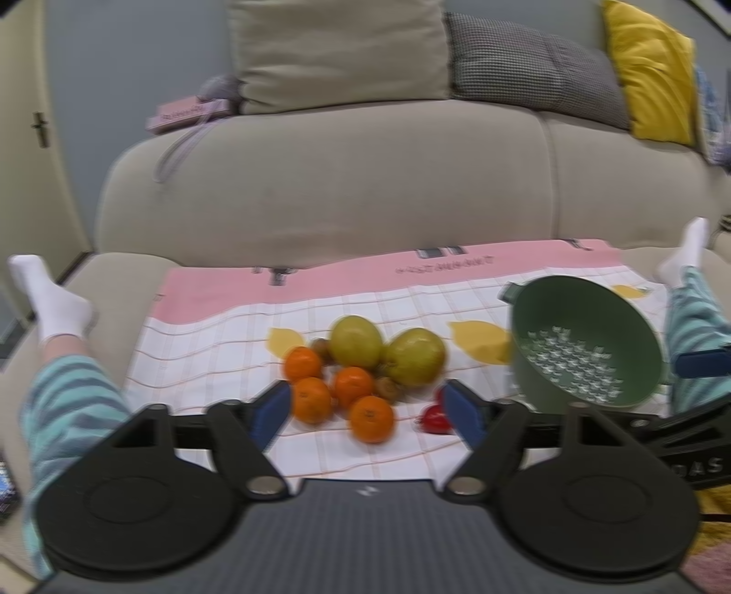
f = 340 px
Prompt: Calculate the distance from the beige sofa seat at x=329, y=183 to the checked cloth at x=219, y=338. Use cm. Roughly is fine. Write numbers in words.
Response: thirty-two centimetres

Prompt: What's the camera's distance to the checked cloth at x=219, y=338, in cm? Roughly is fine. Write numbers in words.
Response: forty-three centimetres

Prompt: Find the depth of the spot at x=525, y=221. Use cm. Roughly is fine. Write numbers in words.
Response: sixty-one centimetres

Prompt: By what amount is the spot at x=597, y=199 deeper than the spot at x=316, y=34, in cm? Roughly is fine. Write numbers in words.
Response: thirteen centimetres

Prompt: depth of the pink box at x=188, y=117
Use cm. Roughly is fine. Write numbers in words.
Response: fifty-five centimetres

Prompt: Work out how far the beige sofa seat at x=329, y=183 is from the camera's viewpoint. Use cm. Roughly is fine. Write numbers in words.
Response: fifty-six centimetres

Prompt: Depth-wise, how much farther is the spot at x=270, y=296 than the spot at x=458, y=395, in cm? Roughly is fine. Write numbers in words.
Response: thirty-seven centimetres

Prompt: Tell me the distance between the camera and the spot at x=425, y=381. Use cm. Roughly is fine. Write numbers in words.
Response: thirty-four centimetres

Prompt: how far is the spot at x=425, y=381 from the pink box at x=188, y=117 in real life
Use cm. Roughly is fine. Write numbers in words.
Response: sixty-six centimetres

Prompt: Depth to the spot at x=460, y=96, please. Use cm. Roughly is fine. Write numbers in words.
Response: fifty-nine centimetres

